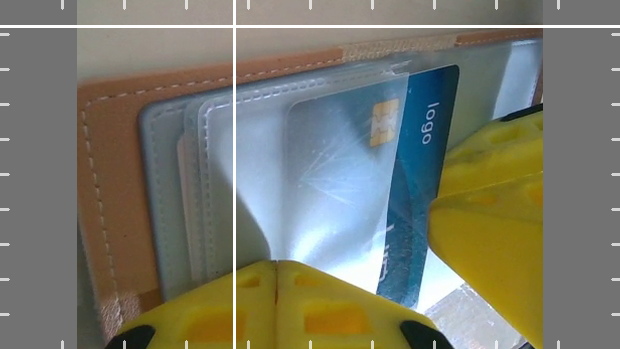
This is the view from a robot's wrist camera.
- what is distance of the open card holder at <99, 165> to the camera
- Maybe 7.0 cm.
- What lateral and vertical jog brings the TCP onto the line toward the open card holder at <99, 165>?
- Adjust 3.2 cm left and 3.7 cm up.
